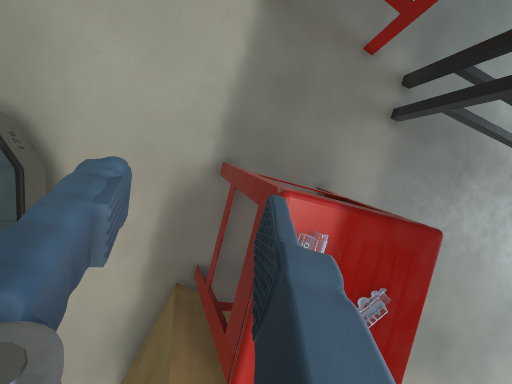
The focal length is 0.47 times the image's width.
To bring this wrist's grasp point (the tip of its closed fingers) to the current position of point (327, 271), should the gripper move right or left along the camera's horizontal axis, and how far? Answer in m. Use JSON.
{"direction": "right", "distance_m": 0.020}

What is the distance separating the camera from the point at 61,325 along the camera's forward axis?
681mm

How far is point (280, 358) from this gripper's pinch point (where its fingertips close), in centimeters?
8.9

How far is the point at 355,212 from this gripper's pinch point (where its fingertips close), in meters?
0.25

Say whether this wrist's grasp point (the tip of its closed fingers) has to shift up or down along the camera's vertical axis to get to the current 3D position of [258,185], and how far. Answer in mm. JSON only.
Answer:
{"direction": "up", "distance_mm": 26}

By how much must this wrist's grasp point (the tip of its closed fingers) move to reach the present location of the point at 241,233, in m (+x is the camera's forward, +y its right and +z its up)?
(0.638, -0.048, -0.115)

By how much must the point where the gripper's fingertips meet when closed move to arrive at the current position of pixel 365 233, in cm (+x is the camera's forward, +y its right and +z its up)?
(21.6, 15.5, -4.5)

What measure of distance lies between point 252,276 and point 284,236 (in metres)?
0.28

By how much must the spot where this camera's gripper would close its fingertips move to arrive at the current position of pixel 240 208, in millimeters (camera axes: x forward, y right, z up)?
(630, -50, -36)

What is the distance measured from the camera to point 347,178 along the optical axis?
2.809 ft

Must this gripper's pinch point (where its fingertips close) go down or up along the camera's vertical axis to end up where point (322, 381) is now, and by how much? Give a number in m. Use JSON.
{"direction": "down", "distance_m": 0.019}

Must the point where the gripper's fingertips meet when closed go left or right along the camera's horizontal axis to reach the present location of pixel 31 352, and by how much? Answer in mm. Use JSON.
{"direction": "left", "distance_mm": 39}

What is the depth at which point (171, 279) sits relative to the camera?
742 mm

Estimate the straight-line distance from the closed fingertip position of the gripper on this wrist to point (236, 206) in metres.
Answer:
0.63

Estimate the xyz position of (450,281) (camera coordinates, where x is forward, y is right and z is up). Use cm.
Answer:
(102.1, 79.4, -36.5)

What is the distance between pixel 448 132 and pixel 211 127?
0.88m

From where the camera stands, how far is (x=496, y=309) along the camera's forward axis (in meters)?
1.10

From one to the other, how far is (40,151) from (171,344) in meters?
0.57

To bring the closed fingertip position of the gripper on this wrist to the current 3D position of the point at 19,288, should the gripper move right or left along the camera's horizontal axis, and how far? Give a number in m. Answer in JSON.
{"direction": "left", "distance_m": 0.049}

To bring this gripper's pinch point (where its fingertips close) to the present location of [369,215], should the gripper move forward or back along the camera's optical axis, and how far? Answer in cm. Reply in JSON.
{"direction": "forward", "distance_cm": 21.7}
